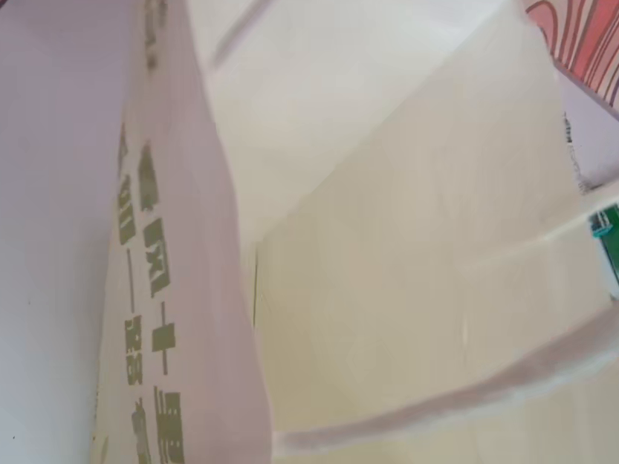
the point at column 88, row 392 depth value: 0.309 m
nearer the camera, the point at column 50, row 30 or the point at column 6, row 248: The point at column 6, row 248
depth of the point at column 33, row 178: 0.332 m
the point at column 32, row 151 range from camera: 0.338 m
